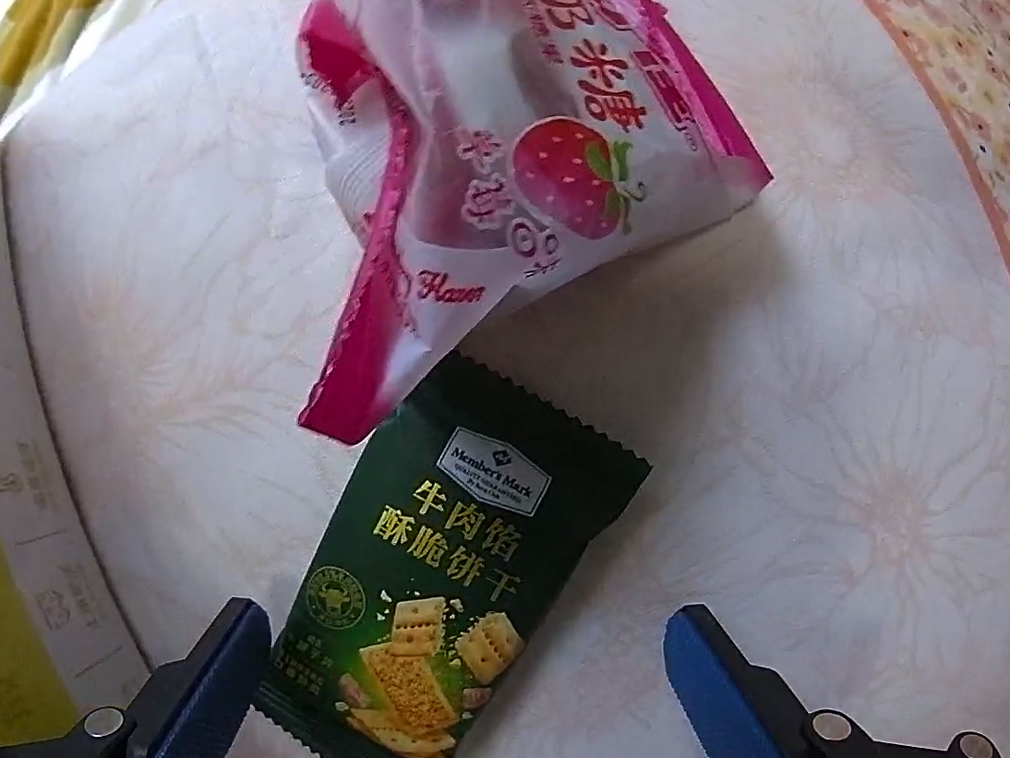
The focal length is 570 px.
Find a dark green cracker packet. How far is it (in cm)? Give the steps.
Location: (450, 595)
Endpoints: (334, 510), (531, 639)
Span in the image = √((531 - 334)² + (639 - 510)²) = 235 px
Actual span ≈ 5.2 cm
Depth = focal length · actual span / span in the image = 570 · 5.2 / 235 = 12.6 cm
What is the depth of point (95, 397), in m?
0.138
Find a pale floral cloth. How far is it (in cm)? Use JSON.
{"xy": [838, 465], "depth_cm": 12.0}
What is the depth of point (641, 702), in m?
0.128
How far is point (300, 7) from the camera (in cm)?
12.6
